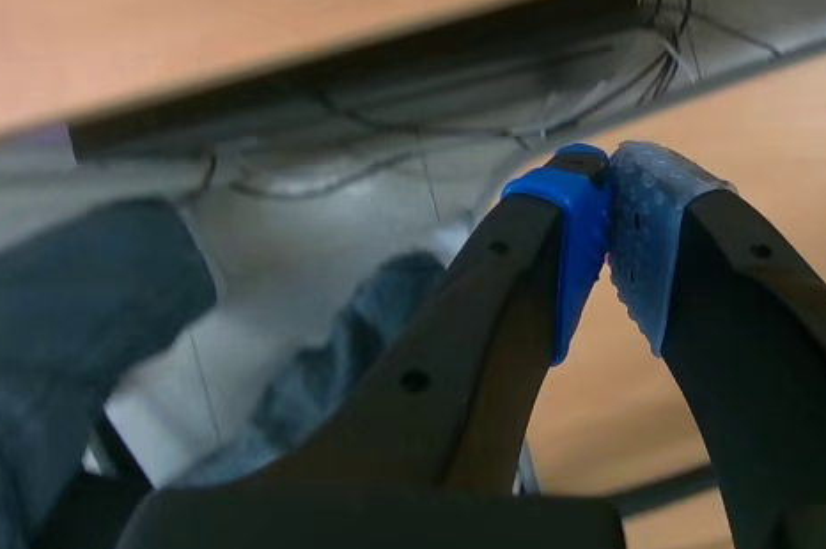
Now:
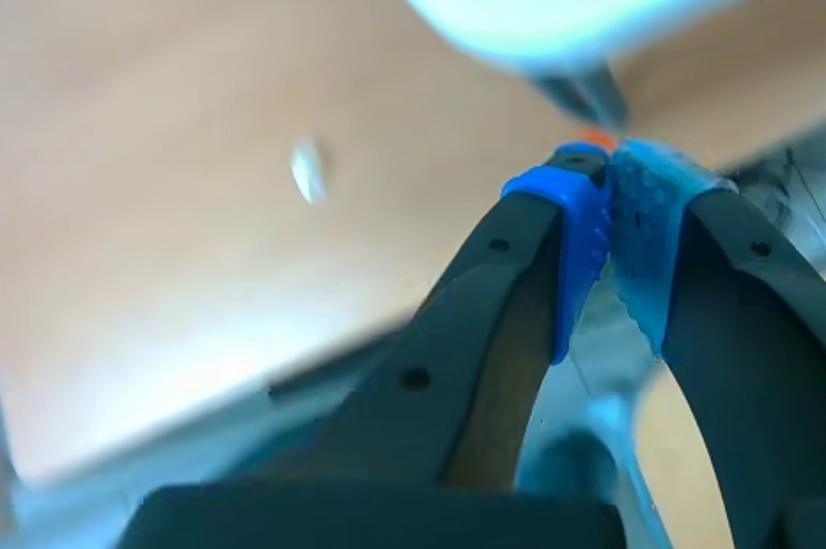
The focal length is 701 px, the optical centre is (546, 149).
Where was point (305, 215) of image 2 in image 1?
out of view
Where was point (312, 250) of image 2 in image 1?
out of view
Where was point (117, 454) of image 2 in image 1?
out of view
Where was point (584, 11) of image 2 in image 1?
out of view
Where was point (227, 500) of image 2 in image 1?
on the gripper
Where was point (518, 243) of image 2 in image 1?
on the gripper
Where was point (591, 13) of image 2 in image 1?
out of view
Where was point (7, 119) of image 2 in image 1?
out of view
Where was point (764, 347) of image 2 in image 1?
on the gripper
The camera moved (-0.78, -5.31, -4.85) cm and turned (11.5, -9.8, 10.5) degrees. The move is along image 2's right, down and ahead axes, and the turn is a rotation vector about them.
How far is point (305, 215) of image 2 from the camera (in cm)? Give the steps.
In image 1: out of view, so can't triangulate
Depth by eye ≈ 48.5 cm
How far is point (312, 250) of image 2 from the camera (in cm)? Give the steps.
In image 1: out of view, so can't triangulate
Depth by eye ≈ 48.1 cm
